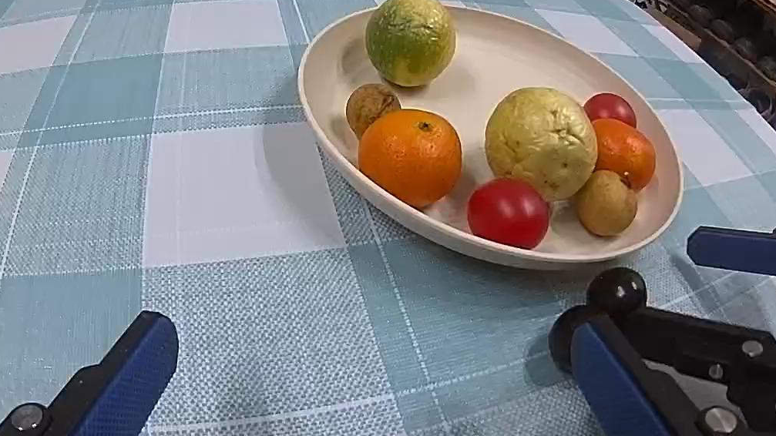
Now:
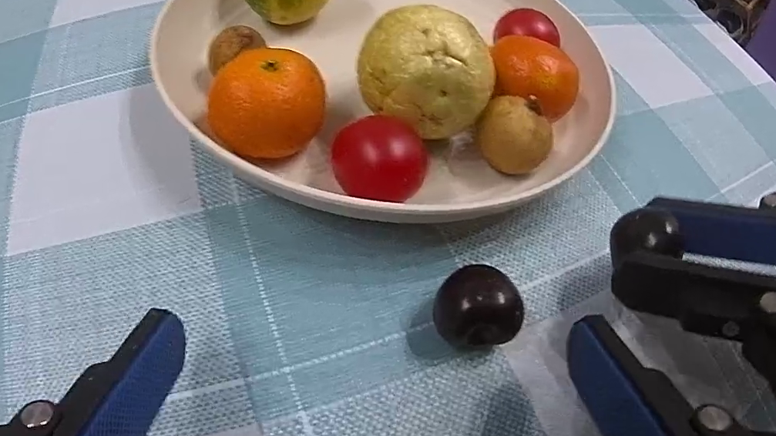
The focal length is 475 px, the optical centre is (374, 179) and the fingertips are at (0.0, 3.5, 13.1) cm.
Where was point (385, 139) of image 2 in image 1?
[518, 199]
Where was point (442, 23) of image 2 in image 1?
[566, 106]
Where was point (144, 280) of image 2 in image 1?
[295, 303]
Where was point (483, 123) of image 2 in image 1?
[584, 192]
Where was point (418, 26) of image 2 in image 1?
[548, 107]
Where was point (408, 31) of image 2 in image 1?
[539, 111]
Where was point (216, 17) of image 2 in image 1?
[342, 71]
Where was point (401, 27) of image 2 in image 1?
[532, 106]
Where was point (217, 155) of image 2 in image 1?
[370, 198]
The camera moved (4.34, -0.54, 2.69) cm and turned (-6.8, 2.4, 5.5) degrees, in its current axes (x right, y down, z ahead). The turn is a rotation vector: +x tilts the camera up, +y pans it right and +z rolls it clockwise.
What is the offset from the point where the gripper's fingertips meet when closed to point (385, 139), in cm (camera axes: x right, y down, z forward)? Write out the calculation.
In image 1: (518, 199)
Lens distortion: small
Without the rotation = (518, 199) rotated by (6.8, -2.4, -5.5) degrees = (496, 130)
Parallax in x = 496 - 385 = 111 px
Pixels from centre = 496 - 374 = 122 px
Depth = (focal length * move right - pixels from centre * move ahead) / parallax = (475 * 4.34 - 122 * 2.69) / 111 = (2061.5 - 328.18) / 111 = 1733.32 / 111 = 15.6 cm
Right of the camera = (x - centre x) * depth / focal length = (385 - 374) * 15.6 / 475 = 0.4 cm
Down from the camera = (y - centre y) * depth / focal length = (139 - 179) * 15.6 / 475 = -1.3 cm
From the fingertips = (right, down, depth) - fingertips = (0.4, -1.3, 15.6) - (0.0, 3.5, 13.1) = (0.4, -4.8, 2.5) cm
Between the fingers? no
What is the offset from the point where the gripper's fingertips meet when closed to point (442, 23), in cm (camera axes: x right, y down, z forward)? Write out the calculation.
In image 1: (566, 106)
Lens distortion: too large to triangulate
Depth by eye: about 15.5 cm
Right of the camera: about 2.3 cm
Down from the camera: about -5.3 cm
From the fingertips = (right, down, depth) - fingertips = (2.3, -5.3, 15.5) - (0.0, 3.5, 13.1) = (2.3, -8.8, 2.4) cm
Between the fingers? no
